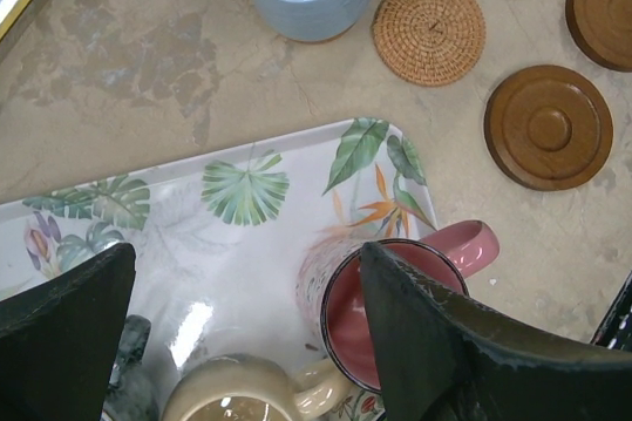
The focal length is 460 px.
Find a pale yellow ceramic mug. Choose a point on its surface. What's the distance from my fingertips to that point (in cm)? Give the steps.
Where the fingertips would meet: pixel (246, 254), depth ≈ 14.8 cm
Pale yellow ceramic mug: pixel (215, 405), depth ≈ 29.7 cm
Forward = object depth − fingertip depth = 29.7 − 14.8 = 14.9 cm
Right of the fingertips ≈ -2.9 cm
Down from the fingertips ≈ 12.4 cm
Distance = √(forward² + right² + down²) = √(14.9² + (-2.9)² + 12.4²) = 19.6 cm
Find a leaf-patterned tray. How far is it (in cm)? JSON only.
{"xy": [223, 225], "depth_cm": 37.0}
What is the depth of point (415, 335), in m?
0.094
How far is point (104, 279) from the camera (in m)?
0.120
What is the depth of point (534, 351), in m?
0.064
